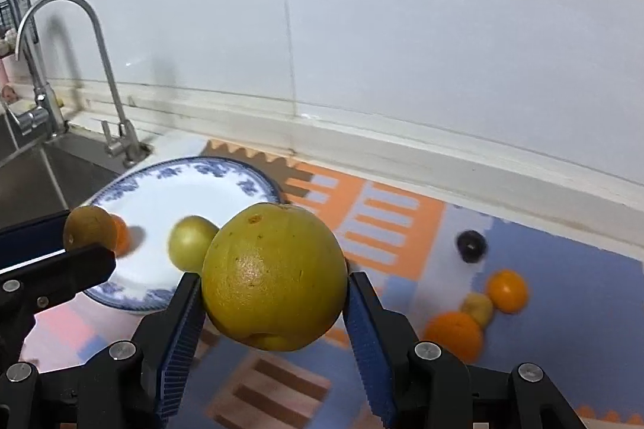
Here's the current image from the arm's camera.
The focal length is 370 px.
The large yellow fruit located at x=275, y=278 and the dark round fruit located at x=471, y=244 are 232 mm apart.
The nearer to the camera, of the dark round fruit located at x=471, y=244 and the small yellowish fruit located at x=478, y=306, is the small yellowish fruit.
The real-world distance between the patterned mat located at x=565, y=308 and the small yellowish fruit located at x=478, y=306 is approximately 96 mm.
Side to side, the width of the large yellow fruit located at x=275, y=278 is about 46 mm.
